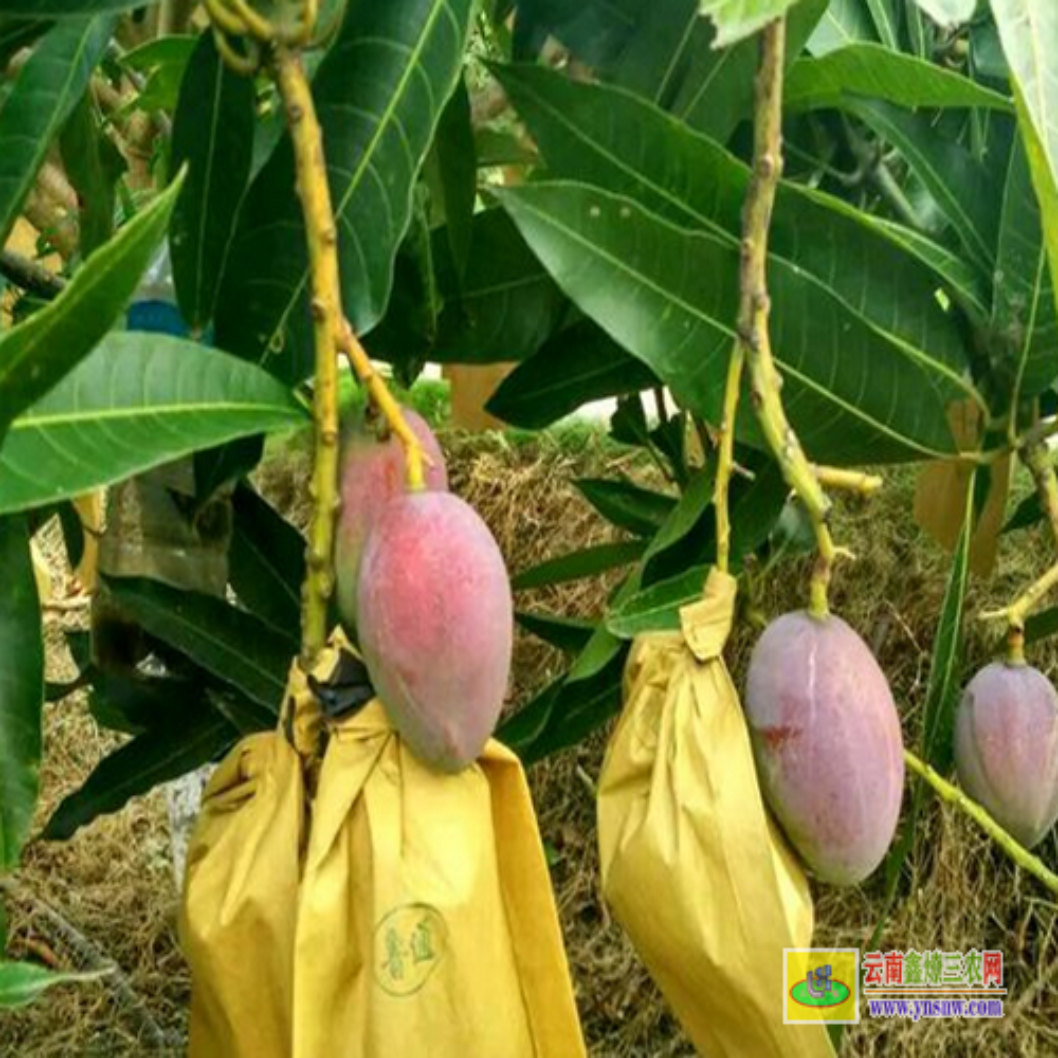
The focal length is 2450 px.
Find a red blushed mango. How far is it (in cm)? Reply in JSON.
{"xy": [436, 625], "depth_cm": 94.5}
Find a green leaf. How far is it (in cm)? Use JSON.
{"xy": [718, 204], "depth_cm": 113.9}
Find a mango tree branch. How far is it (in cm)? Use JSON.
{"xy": [322, 341], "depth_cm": 94.0}
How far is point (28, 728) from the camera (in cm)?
102.6
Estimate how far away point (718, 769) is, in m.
1.015
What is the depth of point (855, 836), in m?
1.038
